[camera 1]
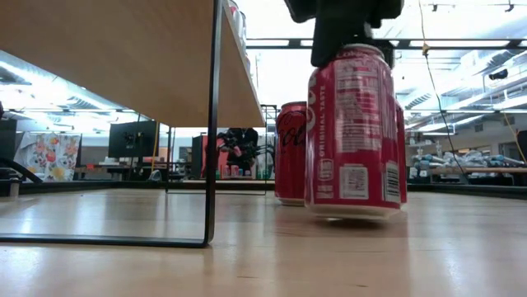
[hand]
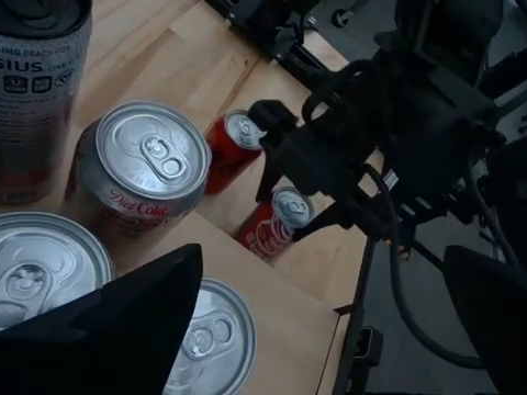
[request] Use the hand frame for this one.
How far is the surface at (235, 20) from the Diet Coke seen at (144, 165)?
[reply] Looks like 56.9 cm.
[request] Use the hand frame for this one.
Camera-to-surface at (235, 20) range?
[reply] The camera is 65.1 cm from the surface at (235, 20).
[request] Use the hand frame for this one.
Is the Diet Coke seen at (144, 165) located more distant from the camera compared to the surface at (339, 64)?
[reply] no
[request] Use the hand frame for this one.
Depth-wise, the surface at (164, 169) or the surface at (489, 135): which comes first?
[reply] That would be the surface at (164, 169).
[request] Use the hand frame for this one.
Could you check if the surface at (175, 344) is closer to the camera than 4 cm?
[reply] no
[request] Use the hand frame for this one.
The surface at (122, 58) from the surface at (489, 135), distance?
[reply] approx 47.5 cm
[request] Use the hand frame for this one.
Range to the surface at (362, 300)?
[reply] It's about 56.2 cm away.
